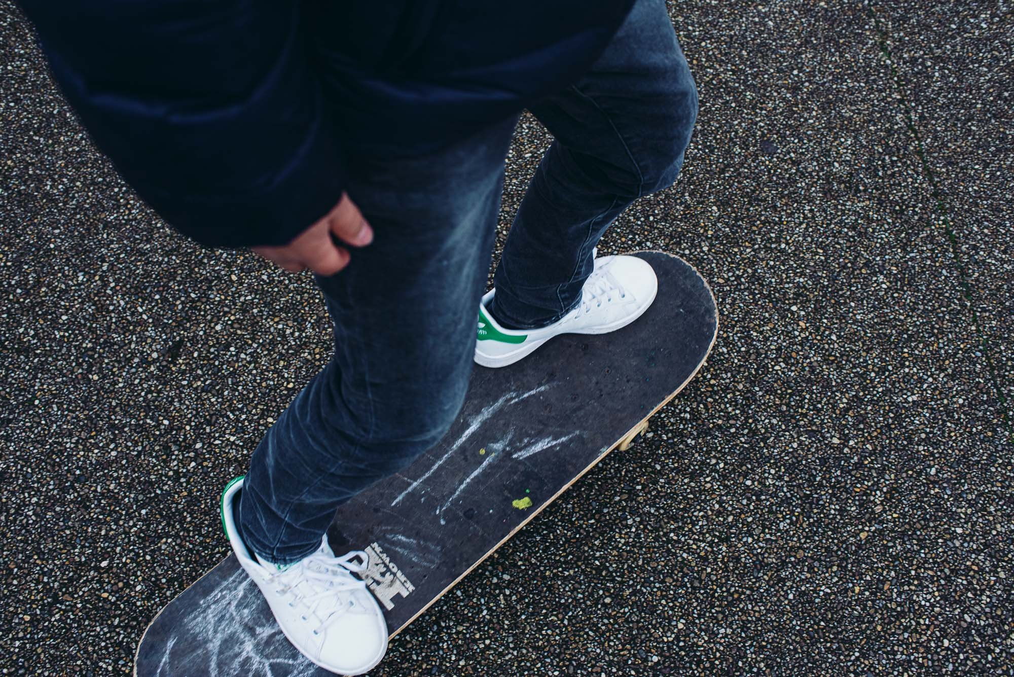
- Tell me the distance from the viewpoint to the white sneaker at (589, 316). (in cm) Answer in JSON.
- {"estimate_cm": 106.3}
